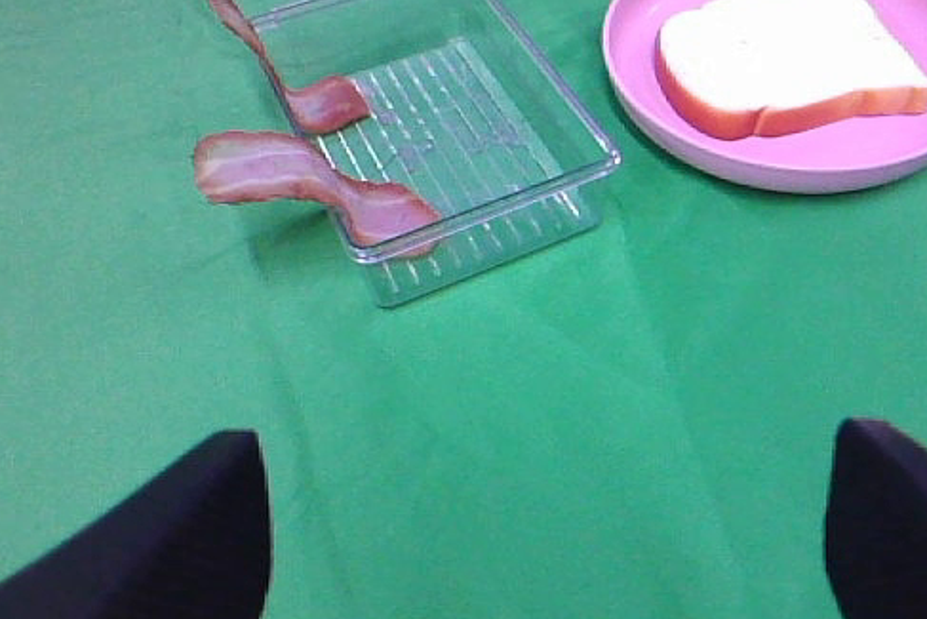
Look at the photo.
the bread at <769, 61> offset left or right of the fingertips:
Right: 12.9 cm.
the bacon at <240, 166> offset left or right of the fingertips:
Left: 12.6 cm.
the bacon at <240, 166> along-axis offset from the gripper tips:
29.1 cm.
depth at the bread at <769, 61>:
51.2 cm.
